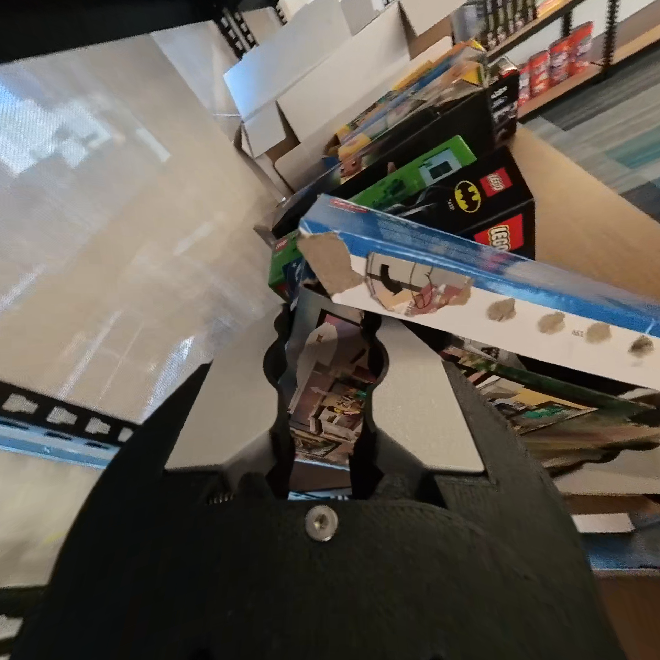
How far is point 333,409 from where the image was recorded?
177 millimetres

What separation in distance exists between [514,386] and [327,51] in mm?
795

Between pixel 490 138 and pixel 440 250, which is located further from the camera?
pixel 490 138

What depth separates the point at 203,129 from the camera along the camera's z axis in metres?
0.593

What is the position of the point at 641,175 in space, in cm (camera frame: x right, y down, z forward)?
(187.6, -93.1, 166.9)

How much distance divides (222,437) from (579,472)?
7.96 inches

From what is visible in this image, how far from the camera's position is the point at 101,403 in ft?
0.918

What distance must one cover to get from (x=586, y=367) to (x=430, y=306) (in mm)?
72

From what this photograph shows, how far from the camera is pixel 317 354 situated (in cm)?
14.1

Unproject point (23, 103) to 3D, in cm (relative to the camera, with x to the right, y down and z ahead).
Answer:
(-34.1, -25.1, 30.8)

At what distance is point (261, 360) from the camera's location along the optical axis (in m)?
0.094

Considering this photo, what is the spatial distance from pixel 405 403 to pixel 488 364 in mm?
76

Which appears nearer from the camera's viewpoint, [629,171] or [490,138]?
[490,138]

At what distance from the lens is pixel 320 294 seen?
11.6cm

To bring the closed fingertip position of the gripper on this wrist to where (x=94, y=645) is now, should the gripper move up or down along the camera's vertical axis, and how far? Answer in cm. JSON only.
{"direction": "down", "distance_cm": 5.8}

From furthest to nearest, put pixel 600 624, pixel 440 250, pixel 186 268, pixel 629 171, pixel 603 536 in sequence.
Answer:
pixel 629 171
pixel 603 536
pixel 186 268
pixel 440 250
pixel 600 624

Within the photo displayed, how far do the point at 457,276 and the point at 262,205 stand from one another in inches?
27.85

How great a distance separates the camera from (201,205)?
51.0 centimetres

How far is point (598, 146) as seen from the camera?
1.957m

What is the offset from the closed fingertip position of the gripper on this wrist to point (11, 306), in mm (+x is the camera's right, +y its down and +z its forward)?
(-283, -6, 94)

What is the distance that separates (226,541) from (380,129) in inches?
17.75

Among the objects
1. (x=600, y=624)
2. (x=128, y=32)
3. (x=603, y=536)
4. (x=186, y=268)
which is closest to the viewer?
(x=600, y=624)

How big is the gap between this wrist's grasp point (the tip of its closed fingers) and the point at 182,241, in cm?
39.3

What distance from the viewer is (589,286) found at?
0.123 metres

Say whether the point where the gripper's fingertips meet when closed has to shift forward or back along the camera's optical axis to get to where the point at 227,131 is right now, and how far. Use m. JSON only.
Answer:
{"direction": "forward", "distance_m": 0.527}

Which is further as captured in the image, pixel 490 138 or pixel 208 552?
pixel 490 138

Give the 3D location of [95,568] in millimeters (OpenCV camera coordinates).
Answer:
(-41, 41, 48)
